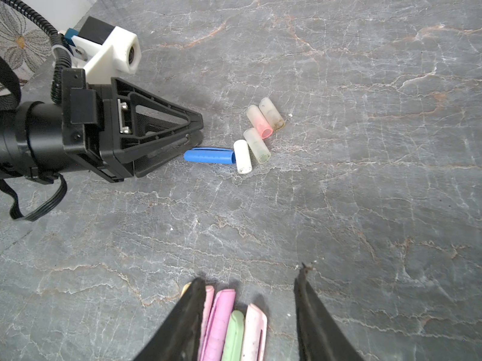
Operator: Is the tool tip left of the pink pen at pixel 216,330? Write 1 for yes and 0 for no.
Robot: 0
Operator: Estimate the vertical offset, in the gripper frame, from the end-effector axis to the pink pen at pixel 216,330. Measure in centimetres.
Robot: 8.5 down
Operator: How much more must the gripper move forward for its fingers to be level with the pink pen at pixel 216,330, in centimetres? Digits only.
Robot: 3.0
